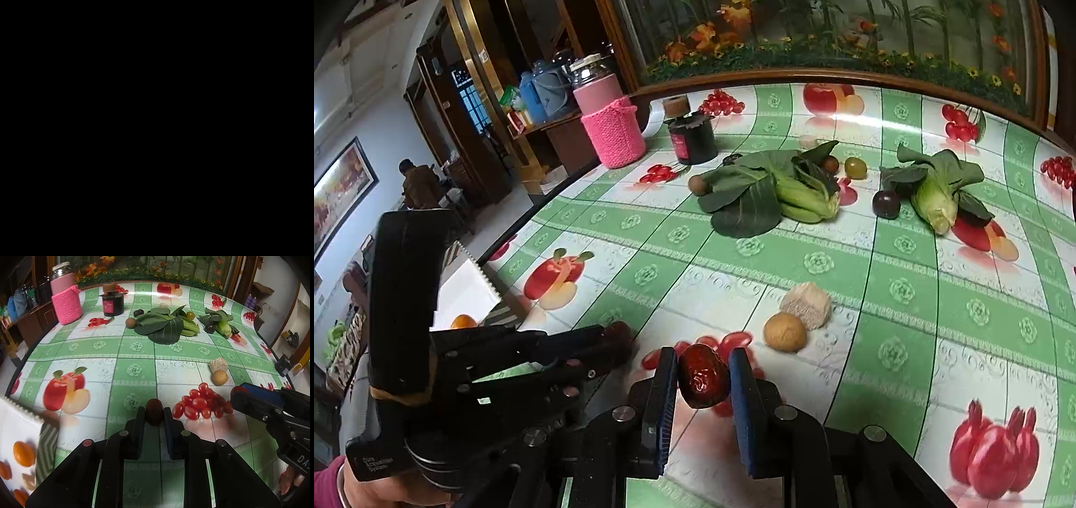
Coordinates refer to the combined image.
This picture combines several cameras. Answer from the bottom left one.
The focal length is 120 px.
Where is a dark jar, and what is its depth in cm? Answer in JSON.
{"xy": [113, 303], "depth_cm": 23.3}
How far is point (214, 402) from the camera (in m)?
0.148
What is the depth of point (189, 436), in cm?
7.4
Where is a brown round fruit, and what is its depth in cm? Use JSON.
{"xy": [130, 323], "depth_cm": 21.6}
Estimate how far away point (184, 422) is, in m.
0.130
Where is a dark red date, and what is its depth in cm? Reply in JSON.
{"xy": [153, 413], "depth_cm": 11.6}
